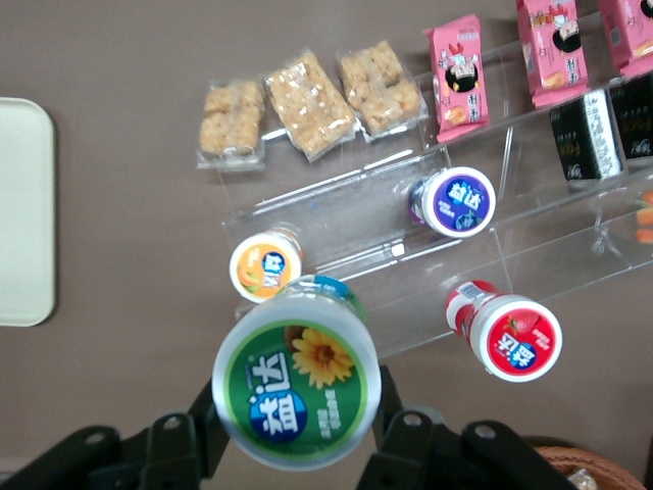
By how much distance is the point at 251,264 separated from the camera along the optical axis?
0.305 meters

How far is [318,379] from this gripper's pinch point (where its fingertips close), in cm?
3.4

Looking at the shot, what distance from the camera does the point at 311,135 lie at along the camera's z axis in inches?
16.46

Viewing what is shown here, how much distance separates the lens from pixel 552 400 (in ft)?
1.638

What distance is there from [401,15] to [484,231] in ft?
0.955

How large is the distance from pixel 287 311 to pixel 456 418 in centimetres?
45.9

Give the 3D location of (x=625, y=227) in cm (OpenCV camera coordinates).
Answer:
(26.1, -1.6, 34.5)

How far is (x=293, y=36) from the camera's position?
0.456 meters

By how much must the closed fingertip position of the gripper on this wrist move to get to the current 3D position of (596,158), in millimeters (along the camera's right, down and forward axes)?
(235, -127, 176)

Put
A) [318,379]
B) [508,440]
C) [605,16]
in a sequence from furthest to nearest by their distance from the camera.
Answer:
1. [605,16]
2. [318,379]
3. [508,440]

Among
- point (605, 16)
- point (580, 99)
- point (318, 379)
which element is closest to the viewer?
point (318, 379)

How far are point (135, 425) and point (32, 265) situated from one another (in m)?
0.233

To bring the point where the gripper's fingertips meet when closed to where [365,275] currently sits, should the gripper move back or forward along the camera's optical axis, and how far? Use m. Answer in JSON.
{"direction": "forward", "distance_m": 0.176}

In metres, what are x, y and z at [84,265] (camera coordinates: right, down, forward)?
(-0.300, 0.025, 0.473)

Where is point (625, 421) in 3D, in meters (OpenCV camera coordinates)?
(0.381, 0.227, 0.503)

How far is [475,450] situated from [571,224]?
47.7 centimetres

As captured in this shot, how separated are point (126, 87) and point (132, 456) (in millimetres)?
471

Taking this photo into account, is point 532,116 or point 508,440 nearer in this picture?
point 508,440

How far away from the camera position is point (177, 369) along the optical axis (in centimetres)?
48.7

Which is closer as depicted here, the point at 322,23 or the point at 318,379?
the point at 318,379

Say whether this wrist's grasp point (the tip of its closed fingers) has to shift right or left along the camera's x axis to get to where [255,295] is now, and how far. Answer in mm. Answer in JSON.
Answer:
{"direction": "left", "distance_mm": 49}

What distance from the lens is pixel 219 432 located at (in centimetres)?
12.4

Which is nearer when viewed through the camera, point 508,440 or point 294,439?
point 508,440

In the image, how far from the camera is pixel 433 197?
0.993 ft

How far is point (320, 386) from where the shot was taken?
0.123 metres

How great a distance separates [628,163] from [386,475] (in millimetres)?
427

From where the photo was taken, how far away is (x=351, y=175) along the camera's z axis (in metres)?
0.466
